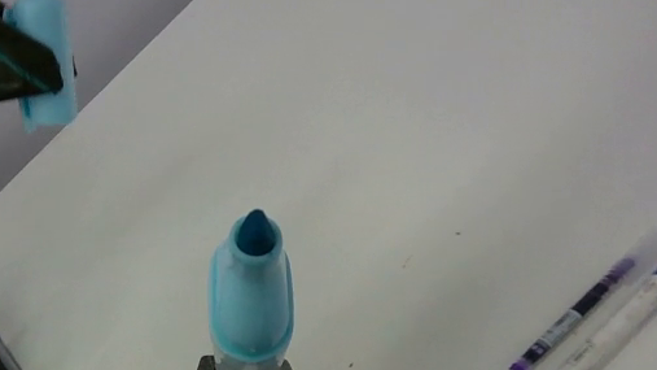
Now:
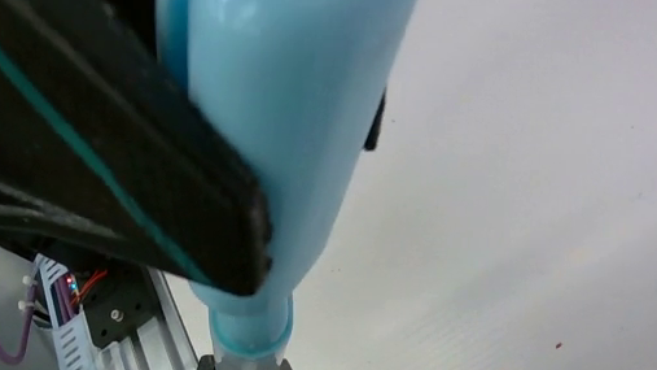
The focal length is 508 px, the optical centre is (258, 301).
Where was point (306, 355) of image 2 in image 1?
out of view
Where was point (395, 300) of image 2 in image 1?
hidden
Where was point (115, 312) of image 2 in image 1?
out of view
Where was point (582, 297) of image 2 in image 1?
[357, 329]
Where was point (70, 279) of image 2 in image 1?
out of view
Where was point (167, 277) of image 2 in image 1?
out of view
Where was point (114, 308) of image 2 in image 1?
out of view
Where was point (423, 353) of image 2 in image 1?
out of view
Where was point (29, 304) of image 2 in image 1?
out of view
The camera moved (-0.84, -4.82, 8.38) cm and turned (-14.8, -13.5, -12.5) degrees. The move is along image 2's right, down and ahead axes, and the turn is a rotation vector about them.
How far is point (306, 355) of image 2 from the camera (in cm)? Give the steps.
In image 1: out of view, so can't triangulate
Estimated depth ≈ 34.9 cm
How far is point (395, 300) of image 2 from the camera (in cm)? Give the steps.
In image 1: hidden, so can't triangulate
Estimated depth ≈ 33.1 cm
